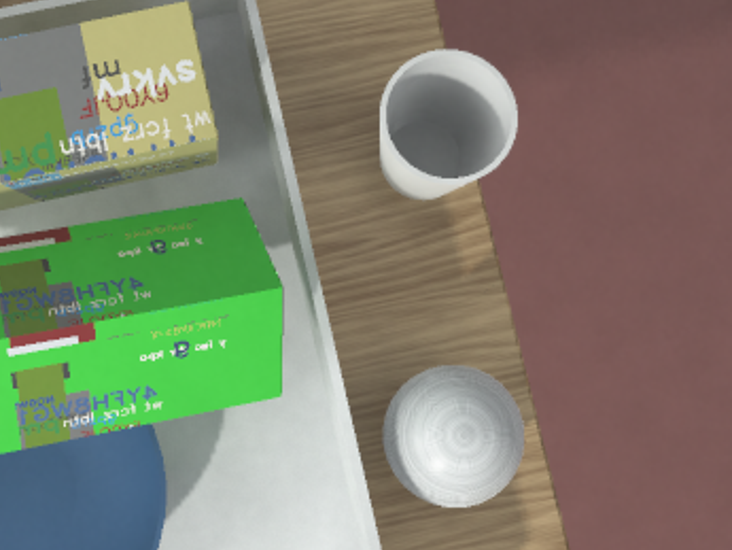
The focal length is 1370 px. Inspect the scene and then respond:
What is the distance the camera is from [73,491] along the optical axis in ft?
2.432

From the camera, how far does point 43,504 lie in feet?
2.425

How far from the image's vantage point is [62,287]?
2.081ft

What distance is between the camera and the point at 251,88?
77.9 centimetres

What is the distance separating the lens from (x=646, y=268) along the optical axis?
4.942 feet

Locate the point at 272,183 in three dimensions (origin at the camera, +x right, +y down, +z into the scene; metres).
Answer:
(-0.053, -0.052, 0.774)

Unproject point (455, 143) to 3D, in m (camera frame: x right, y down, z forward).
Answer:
(0.051, -0.075, 0.784)

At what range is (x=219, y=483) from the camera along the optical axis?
0.752 meters

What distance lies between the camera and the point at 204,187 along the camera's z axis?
770 millimetres

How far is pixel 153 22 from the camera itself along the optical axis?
2.046 ft

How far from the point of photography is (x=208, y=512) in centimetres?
75.0

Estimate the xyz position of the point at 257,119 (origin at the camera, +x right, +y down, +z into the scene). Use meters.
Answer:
(-0.062, -0.088, 0.777)
